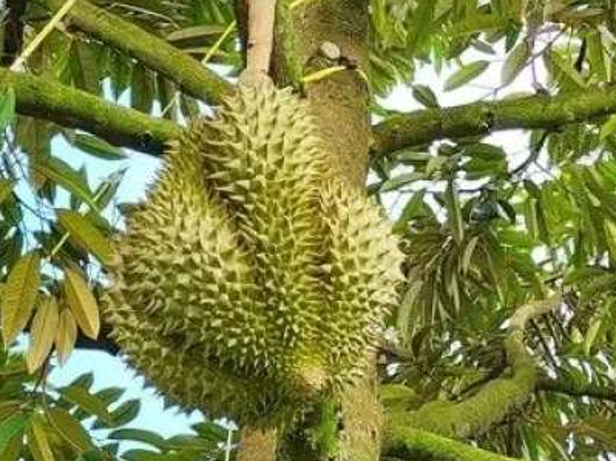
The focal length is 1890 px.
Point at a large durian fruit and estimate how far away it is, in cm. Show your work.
Pixel: (250, 265)
Edge pixels: (241, 423), (266, 84)
Size in the image = √((266 - 241)² + (423 - 84)²) = 340 px
Actual size ≈ 26.4 cm
Distance = focal length · actual size / size in the image = 1890 · 26.4 / 340 = 146.8 cm
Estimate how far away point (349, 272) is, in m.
1.477
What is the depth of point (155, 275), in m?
1.448
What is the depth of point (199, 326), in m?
1.423
